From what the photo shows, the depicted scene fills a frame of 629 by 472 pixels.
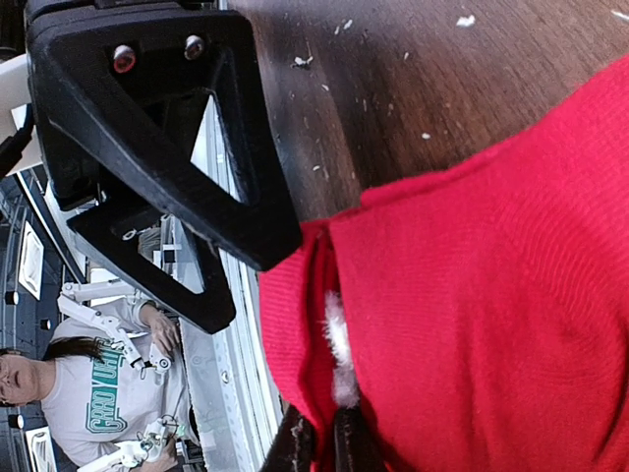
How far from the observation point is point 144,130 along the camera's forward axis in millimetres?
65

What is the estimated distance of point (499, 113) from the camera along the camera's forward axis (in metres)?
0.054

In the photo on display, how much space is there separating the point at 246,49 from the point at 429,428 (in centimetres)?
10.8

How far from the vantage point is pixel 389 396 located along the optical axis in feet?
0.216

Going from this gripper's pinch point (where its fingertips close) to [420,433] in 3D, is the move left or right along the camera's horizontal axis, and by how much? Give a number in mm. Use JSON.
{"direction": "right", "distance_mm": 19}

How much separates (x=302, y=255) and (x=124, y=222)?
0.087 metres

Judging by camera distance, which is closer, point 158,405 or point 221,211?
point 221,211

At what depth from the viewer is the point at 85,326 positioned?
80.6cm

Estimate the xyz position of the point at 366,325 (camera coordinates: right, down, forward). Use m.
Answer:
(0.010, 0.020, 0.072)

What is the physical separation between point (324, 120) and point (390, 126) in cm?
3.6

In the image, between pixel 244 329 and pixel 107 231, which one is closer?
pixel 107 231

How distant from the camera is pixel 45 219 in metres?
2.418

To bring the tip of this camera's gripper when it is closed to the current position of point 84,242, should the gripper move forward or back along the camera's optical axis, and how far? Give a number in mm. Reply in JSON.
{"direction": "forward", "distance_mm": 19}

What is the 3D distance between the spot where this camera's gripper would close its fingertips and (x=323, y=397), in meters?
0.021

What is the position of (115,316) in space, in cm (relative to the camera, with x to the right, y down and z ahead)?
(-61.2, 24.7, 85.8)

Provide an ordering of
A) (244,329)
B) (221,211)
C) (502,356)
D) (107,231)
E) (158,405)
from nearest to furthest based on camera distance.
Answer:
(502,356) → (221,211) → (107,231) → (244,329) → (158,405)

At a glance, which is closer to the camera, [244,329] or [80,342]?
[244,329]

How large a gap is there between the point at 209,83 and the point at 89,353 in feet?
3.255

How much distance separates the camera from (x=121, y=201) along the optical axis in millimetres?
125

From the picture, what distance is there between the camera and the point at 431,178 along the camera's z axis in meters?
0.062

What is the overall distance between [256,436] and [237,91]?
0.210m

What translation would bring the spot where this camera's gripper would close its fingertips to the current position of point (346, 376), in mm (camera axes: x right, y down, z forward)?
(5, -19, -14)

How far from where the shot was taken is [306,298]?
8.1cm

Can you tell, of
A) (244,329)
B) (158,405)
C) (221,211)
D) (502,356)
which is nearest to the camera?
(502,356)

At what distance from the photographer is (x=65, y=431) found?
1.972ft

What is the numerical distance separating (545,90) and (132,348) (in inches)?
39.76

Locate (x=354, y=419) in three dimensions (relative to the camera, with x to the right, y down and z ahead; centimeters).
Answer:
(0.9, 4.7, 7.5)
